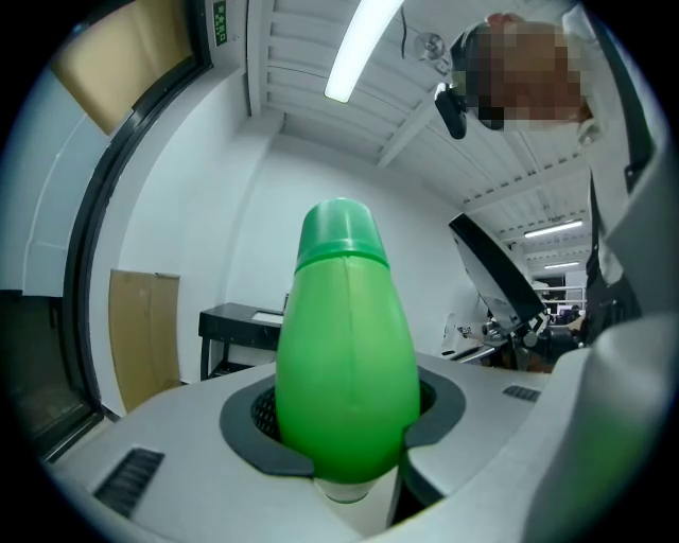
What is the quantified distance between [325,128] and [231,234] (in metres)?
1.524

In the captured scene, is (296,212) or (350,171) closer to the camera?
(296,212)

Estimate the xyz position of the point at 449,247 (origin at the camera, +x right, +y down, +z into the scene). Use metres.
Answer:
(1.550, -0.314, 2.045)

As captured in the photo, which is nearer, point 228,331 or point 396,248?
point 228,331

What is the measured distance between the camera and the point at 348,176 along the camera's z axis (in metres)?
1.611

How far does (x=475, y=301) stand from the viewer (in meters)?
2.228

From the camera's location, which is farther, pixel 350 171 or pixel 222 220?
pixel 350 171

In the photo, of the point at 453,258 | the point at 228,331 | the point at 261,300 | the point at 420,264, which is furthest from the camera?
the point at 453,258

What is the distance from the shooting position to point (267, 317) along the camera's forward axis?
3.426ft

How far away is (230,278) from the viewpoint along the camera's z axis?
3.909 ft

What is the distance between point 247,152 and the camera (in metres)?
1.114

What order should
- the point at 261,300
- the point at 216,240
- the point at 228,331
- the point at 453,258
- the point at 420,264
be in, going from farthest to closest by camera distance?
1. the point at 453,258
2. the point at 420,264
3. the point at 261,300
4. the point at 216,240
5. the point at 228,331

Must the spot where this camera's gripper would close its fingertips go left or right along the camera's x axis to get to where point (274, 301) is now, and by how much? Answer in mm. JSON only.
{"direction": "left", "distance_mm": 582}

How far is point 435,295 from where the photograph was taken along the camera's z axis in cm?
187.8

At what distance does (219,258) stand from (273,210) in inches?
24.78

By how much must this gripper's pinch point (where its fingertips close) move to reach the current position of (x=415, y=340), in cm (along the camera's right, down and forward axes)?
(87.4, 80.4, 161.6)

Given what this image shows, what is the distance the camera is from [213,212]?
1002mm

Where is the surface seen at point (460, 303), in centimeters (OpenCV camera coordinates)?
(179.8, 52.0, 206.3)

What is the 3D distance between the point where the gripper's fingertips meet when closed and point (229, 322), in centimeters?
93.6

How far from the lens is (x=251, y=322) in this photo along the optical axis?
80.2 centimetres

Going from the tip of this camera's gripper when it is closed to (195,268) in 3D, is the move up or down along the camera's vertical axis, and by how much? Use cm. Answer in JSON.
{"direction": "up", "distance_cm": 5.8}

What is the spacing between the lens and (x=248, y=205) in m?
1.274

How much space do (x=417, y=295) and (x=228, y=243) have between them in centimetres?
195.5

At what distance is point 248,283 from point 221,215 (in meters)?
0.590

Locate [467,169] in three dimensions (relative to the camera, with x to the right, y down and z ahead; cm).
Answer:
(166.4, -133.1, 158.8)

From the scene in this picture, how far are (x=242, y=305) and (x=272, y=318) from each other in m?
0.328

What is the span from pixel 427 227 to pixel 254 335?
2.160 m
